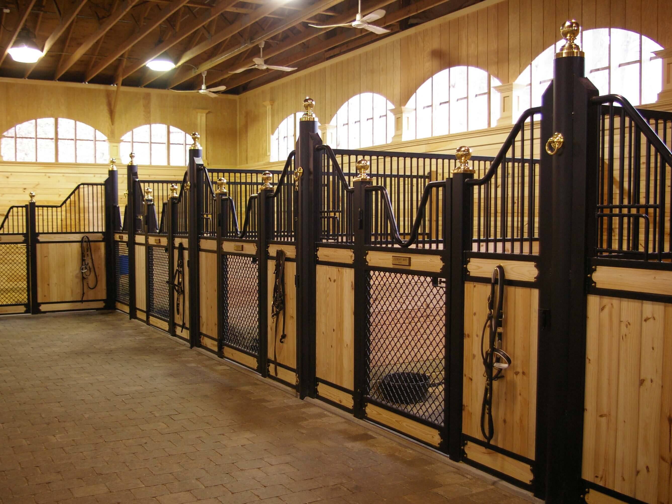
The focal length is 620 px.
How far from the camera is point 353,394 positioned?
4363 millimetres

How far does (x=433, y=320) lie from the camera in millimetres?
3949

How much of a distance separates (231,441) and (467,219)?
2.01 meters

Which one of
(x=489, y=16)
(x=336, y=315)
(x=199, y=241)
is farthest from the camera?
(x=489, y=16)

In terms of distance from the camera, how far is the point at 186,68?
1491 cm

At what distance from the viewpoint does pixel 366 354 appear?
4257mm

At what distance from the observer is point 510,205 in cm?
839

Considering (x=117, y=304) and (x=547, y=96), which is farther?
(x=117, y=304)

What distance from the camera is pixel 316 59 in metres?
13.9

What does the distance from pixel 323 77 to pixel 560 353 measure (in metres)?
11.7

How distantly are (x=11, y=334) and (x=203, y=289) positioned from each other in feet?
9.51

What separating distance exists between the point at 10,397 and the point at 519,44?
7754 mm

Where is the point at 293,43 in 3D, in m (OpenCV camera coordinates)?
(-0.82, -4.05, 12.15)

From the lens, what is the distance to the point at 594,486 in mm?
2729

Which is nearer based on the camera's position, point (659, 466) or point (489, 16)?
point (659, 466)

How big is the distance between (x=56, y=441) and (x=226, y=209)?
2.92 metres

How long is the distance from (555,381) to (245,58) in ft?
41.8

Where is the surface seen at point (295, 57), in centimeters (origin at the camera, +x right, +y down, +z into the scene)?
(-86, -417, 1334)

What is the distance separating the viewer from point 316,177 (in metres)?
4.87

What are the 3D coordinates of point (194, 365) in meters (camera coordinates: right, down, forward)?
(-1.38, 1.11, 6.10)

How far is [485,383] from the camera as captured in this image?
3296 millimetres

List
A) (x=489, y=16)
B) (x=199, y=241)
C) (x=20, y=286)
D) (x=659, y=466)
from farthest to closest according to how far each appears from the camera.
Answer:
(x=20, y=286) → (x=489, y=16) → (x=199, y=241) → (x=659, y=466)

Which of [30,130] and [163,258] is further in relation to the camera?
[30,130]
